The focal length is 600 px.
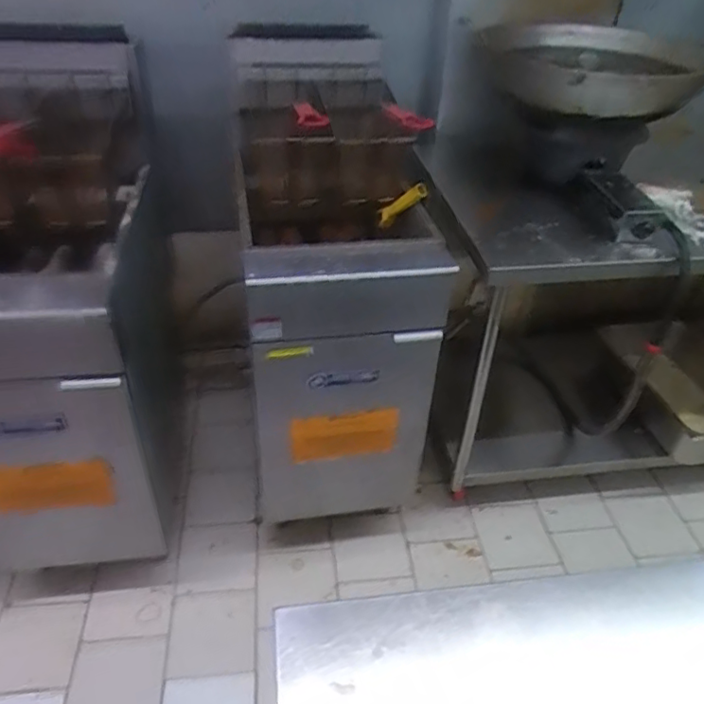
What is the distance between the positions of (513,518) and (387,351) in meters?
0.82

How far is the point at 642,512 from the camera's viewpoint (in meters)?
1.86

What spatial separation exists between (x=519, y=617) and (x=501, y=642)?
0.113 ft

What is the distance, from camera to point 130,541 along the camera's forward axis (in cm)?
144.1

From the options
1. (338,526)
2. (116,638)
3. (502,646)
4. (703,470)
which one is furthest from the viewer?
(703,470)

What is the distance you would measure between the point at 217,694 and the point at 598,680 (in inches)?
42.33

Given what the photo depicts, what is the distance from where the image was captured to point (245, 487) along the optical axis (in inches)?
74.24

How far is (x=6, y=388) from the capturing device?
113.6 cm

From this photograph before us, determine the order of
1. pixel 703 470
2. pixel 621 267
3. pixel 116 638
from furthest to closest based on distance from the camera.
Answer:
1. pixel 703 470
2. pixel 116 638
3. pixel 621 267

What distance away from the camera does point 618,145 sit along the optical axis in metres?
1.49

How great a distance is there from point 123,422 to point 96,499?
0.24 m

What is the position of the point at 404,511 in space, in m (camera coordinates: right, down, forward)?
(0.156, 0.473, 1.793)

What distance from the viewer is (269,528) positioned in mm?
1706

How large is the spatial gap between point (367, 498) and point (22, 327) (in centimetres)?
91.8

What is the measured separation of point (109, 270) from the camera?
3.715 ft

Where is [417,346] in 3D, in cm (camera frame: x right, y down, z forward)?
(13.9, -1.1, 127.8)

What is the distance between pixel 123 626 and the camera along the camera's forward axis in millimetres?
1516

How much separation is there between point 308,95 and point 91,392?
0.88 meters

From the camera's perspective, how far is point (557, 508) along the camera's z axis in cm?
182.0

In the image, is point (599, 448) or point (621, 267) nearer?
point (621, 267)

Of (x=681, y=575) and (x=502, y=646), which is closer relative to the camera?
(x=502, y=646)

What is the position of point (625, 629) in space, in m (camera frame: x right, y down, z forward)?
(0.285, 0.289, 0.629)

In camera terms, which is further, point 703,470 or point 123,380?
point 703,470
